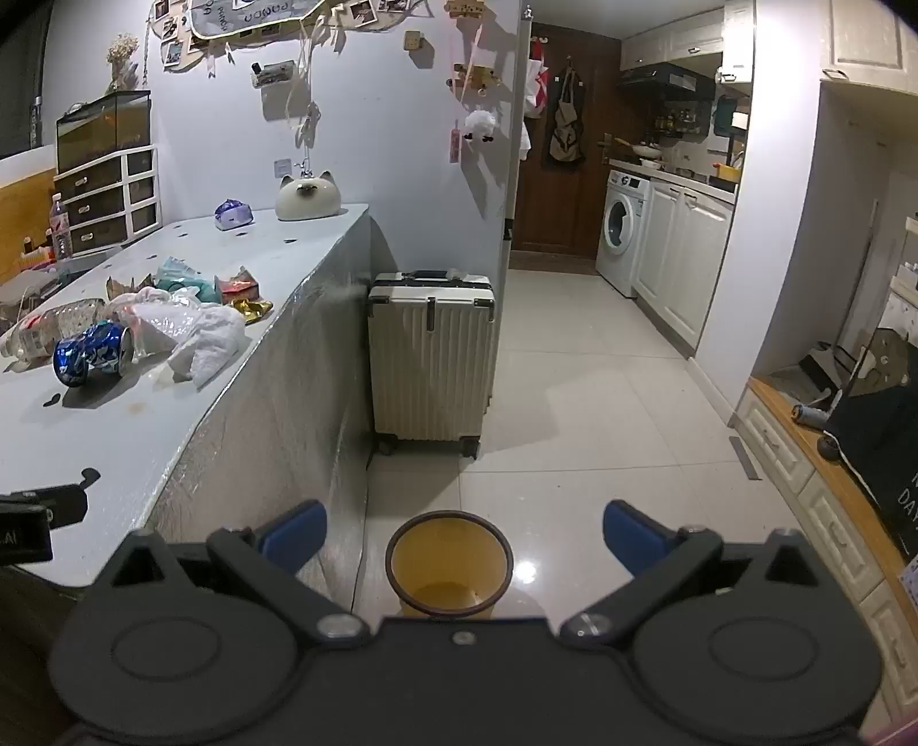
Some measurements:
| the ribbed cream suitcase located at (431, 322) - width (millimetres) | 353 |
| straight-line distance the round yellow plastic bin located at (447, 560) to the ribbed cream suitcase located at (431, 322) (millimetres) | 616 |
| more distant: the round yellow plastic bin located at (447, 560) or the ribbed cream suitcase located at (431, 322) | ribbed cream suitcase |
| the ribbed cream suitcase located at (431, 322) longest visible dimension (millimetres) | 526 |
